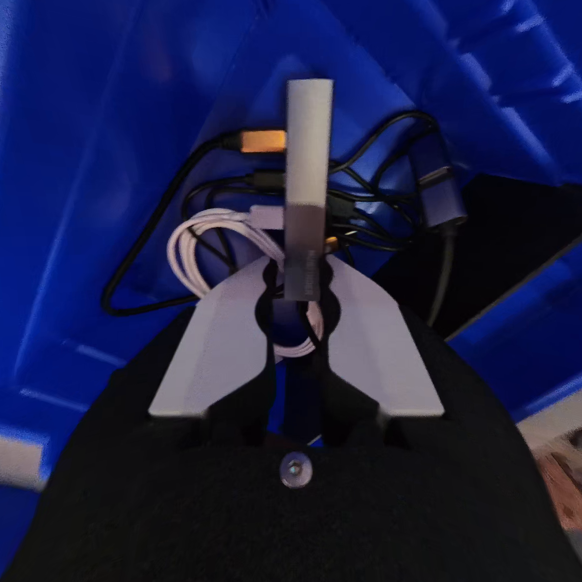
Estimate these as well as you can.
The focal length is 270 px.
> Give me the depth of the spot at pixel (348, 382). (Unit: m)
Looks like 0.068 metres.
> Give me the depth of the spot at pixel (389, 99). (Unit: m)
Looks like 0.128 metres.
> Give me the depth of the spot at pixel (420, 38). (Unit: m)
Looks like 0.086 metres.
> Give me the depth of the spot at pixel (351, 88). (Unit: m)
Looks like 0.125 metres.
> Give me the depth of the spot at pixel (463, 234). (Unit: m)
Looks like 0.129 metres.
